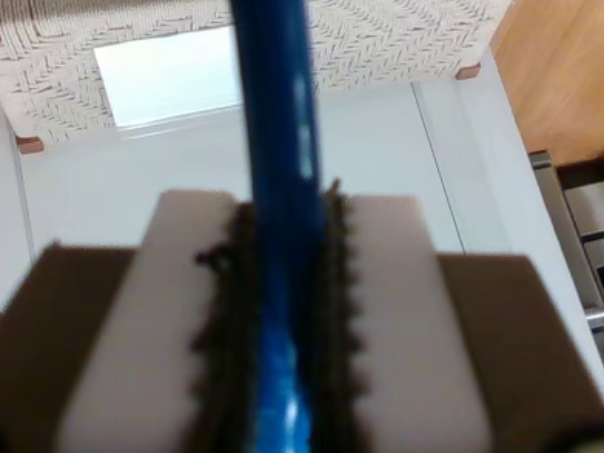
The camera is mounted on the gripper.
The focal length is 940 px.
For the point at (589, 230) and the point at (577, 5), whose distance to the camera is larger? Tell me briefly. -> The farther one is the point at (589, 230).
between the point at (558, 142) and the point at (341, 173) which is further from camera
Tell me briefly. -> The point at (558, 142).
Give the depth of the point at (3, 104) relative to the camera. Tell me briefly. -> Roughly 1.43 meters from the viewpoint.
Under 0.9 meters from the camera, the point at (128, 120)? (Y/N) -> N
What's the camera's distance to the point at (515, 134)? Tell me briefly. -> Somewhere near 1.71 meters.
